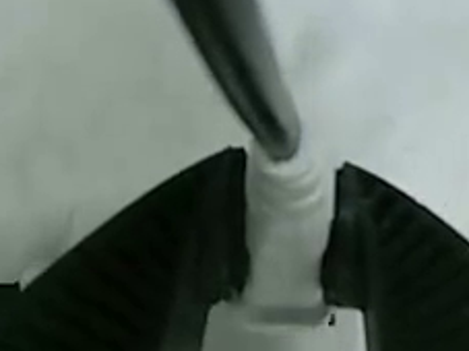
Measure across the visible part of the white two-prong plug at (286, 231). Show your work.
True size ≈ 1.1 cm
Edges: (247, 230), (328, 233)
Size in pixels = √((328 − 247)² + (233 − 230)²) = 81 px
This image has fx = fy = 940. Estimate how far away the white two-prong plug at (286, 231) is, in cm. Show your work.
Depth = focal length × true size / size in pixels = 940 × 1.1 / 81 = 12.8 cm
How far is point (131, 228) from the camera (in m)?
0.118
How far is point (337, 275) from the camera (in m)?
0.123
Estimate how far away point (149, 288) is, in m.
0.106
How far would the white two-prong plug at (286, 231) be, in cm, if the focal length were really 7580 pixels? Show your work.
Depth = focal length × true size / size in pixels = 7580 × 1.1 / 81 = 102.9 cm
